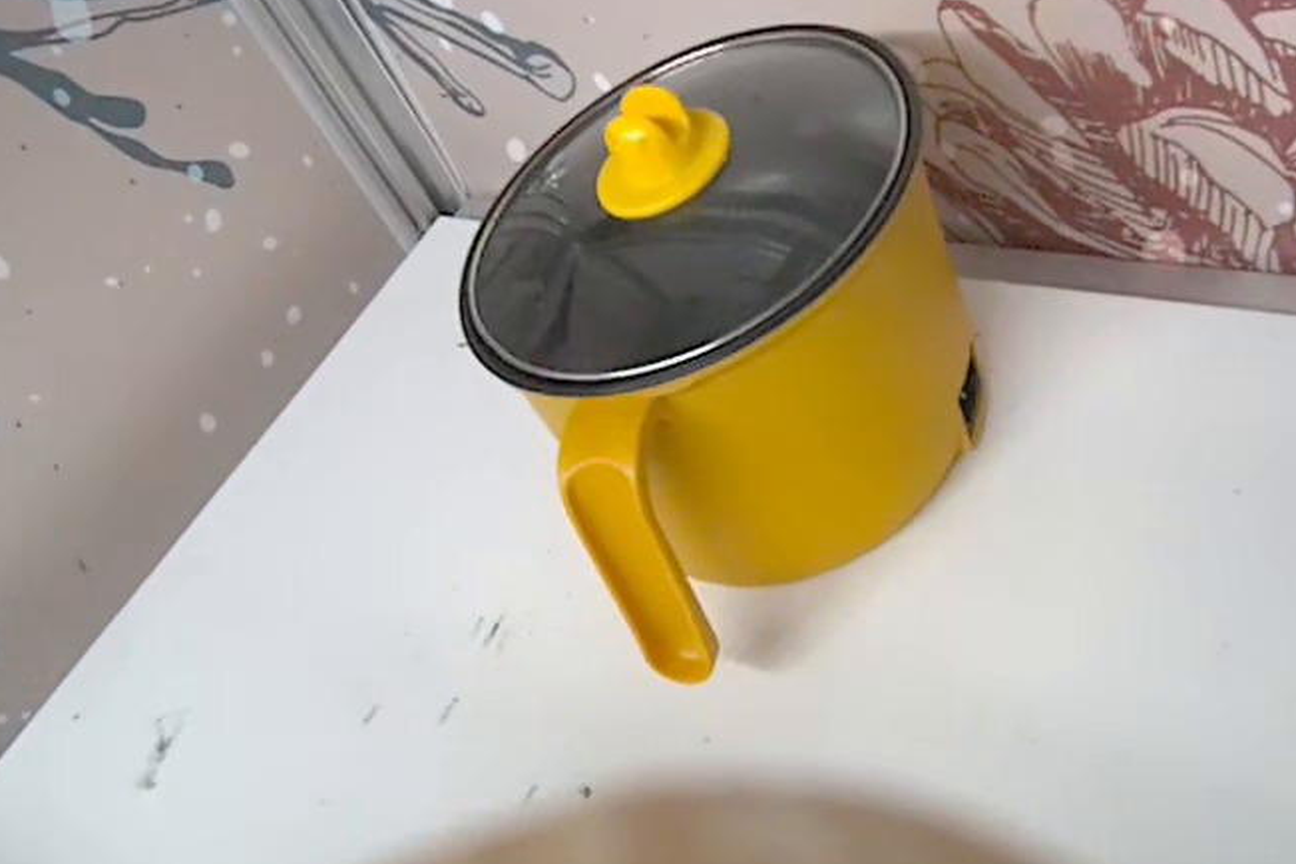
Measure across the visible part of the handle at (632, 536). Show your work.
Actual size ≈ 9.6 cm
Opposite edges: (597, 399), (668, 677)
Apparent size = √((668 − 597)² + (677 − 399)²) = 287 px
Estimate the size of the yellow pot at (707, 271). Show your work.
Actual size ≈ 17.0 cm
Opposite edges: (622, 93), (876, 542)
Apparent size = √((876 − 622)² + (542 − 93)²) = 516 px
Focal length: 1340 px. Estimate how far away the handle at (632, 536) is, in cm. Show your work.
Depth = focal length × actual size / apparent size = 1340 × 9.6 / 287 = 44.8 cm
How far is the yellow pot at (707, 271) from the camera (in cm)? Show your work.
Depth = focal length × actual size / apparent size = 1340 × 17.0 / 516 = 44.1 cm
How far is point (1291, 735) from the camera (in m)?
0.401
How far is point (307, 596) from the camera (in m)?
0.625
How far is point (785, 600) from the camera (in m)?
0.509
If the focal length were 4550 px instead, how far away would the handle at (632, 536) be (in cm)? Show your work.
Depth = focal length × actual size / apparent size = 4550 × 9.6 / 287 = 152.2 cm
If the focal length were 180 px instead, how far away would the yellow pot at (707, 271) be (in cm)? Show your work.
Depth = focal length × actual size / apparent size = 180 × 17.0 / 516 = 5.9 cm
